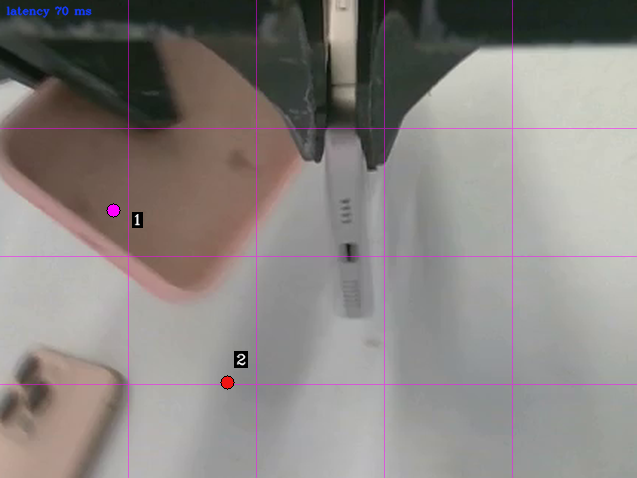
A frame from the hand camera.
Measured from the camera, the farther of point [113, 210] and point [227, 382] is point [227, 382].
